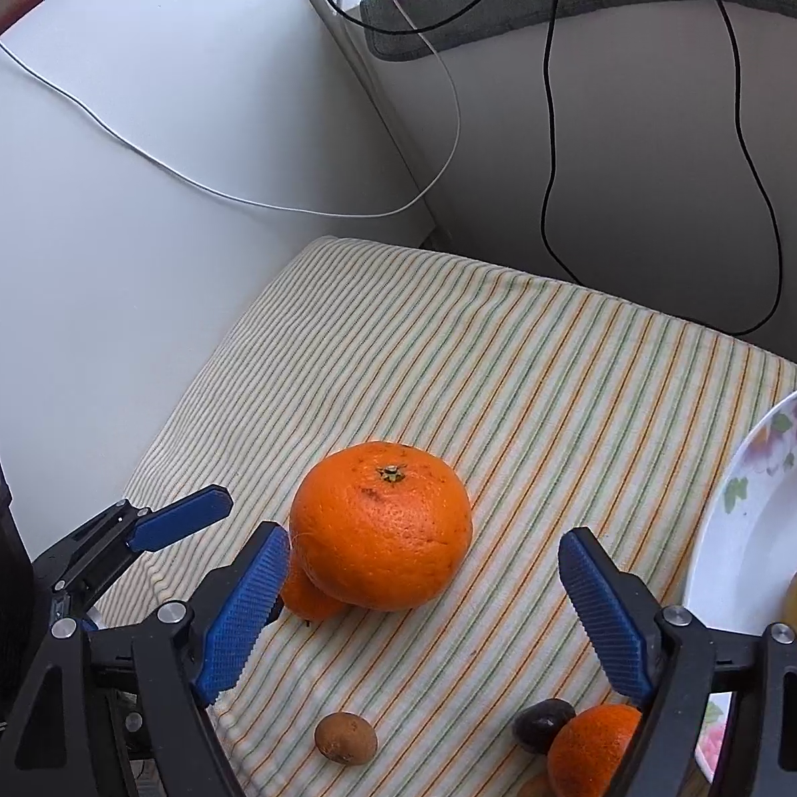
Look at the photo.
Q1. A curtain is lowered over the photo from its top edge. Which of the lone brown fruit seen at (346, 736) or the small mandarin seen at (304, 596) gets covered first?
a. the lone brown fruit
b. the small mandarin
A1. b

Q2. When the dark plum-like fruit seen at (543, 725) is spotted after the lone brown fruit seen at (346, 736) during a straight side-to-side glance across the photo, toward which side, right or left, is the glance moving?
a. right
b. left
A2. a

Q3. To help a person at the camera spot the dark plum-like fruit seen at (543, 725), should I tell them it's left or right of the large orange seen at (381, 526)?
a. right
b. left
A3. a

